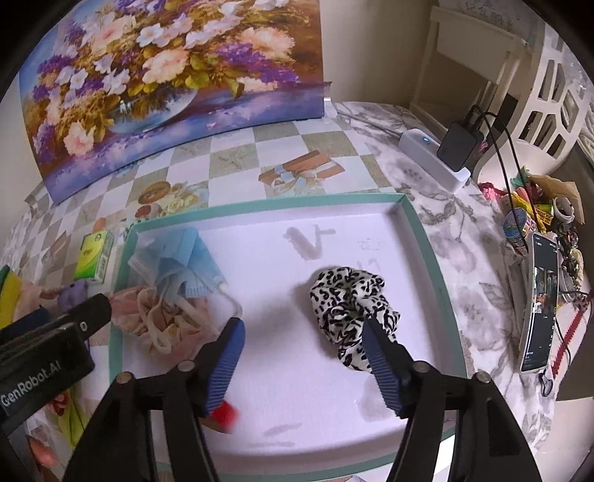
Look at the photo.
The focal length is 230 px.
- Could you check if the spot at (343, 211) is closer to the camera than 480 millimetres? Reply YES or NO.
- YES
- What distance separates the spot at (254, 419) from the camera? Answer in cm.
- about 14 centimetres
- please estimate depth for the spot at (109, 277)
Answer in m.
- about 0.20 metres
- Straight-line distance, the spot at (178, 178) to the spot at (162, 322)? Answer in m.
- about 0.20 metres
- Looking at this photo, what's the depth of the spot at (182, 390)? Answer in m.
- about 0.06 metres
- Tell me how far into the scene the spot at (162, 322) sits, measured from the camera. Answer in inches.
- about 6 inches
